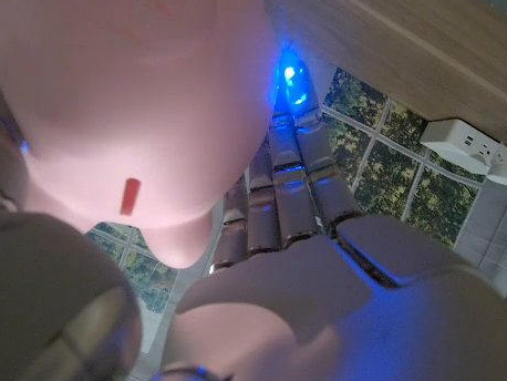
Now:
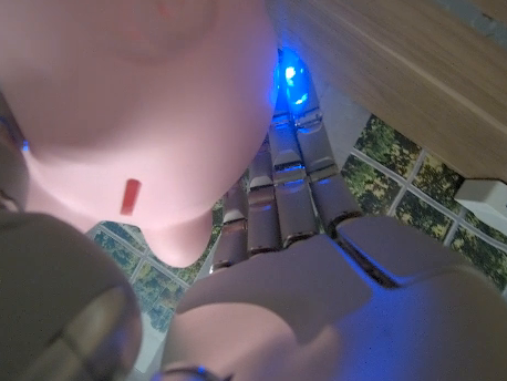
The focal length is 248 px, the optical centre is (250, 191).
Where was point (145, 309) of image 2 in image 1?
[139, 295]
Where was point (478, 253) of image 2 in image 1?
[443, 189]
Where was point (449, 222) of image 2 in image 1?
[417, 164]
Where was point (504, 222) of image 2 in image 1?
[463, 157]
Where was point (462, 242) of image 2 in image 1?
[428, 181]
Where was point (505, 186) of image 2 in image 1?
[463, 123]
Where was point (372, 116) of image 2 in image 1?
[338, 70]
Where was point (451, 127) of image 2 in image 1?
[412, 72]
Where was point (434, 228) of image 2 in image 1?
[403, 172]
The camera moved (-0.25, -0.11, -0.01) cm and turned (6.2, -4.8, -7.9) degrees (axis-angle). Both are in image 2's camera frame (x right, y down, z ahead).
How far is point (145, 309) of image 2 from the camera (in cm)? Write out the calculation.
Same point in image 1: (139, 295)
Lens distortion: small, but non-square pixels can throw off triangulation
Depth by eye ≈ 52.0 cm
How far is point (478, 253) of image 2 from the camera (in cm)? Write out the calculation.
Same point in image 1: (443, 189)
Lens distortion: small, but non-square pixels can throw off triangulation
Depth by eye ≈ 48.9 cm
